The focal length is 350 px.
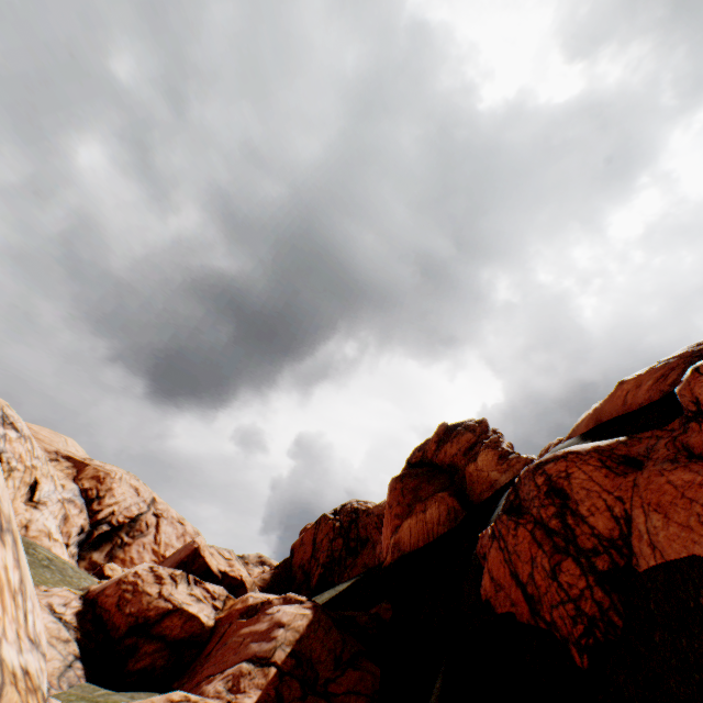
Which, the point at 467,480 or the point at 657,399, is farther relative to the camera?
the point at 467,480

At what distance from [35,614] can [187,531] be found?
2865 inches

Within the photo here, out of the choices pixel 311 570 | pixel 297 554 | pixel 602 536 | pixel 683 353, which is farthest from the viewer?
pixel 297 554

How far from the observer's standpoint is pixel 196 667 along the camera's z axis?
14.7 m

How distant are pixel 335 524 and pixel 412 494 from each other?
21.6 metres

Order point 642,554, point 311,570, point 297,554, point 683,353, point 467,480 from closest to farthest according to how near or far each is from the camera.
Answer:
point 642,554
point 683,353
point 467,480
point 311,570
point 297,554

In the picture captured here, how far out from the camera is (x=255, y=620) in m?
15.2

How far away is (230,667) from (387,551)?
15.6 m

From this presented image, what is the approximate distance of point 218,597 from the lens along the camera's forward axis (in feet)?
61.9

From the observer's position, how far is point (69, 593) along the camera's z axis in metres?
17.0

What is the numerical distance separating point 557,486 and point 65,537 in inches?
2391

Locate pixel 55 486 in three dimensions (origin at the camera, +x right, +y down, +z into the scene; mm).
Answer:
(-40083, 18219, 47594)

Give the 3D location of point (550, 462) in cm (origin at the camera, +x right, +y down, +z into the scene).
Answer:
(602, 337, 1061)

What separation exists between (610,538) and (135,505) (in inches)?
2655

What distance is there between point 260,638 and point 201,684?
89.6 inches

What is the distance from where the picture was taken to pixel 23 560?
4.32 meters

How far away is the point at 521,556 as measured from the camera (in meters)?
9.74

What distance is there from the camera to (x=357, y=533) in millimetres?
41531

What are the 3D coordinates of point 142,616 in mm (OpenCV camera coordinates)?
(-9516, 12063, 15984)

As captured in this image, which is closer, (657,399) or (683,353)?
(657,399)

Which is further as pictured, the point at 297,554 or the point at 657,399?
the point at 297,554

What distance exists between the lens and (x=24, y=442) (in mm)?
39969

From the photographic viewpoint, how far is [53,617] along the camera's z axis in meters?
14.8
